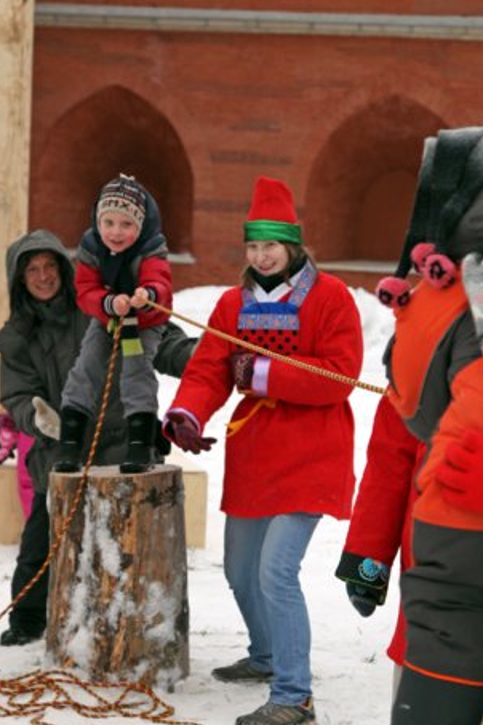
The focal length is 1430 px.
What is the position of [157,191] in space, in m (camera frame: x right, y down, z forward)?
(-1.28, -2.61, 21.93)

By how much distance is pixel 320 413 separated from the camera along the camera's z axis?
4526mm

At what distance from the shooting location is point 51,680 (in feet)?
15.6

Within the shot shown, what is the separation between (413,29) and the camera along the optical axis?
62.4ft

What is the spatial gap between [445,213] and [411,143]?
18600mm

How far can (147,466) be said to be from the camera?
4954 millimetres

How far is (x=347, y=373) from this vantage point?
14.7 ft

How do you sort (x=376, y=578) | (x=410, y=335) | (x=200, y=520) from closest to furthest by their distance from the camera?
1. (x=410, y=335)
2. (x=376, y=578)
3. (x=200, y=520)

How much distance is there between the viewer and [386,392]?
8.73 ft

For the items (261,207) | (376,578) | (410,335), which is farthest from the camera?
(261,207)

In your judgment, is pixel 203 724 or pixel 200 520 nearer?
pixel 203 724

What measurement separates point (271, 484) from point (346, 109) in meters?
15.3

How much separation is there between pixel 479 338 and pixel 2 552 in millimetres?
4879

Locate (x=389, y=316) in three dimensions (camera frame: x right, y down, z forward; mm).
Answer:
(1661, -520, 16180)

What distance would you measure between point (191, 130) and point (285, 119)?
1.29 m

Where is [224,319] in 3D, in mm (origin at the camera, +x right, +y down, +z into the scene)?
(-54, -138, 4611)

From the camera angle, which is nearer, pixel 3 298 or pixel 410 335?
pixel 410 335

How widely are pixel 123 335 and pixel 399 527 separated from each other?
90.5 inches

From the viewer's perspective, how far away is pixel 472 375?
7.46 ft

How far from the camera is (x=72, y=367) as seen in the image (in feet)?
17.2

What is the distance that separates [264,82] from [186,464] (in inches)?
513

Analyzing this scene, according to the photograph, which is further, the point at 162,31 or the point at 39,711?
the point at 162,31

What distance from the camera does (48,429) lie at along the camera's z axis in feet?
17.4
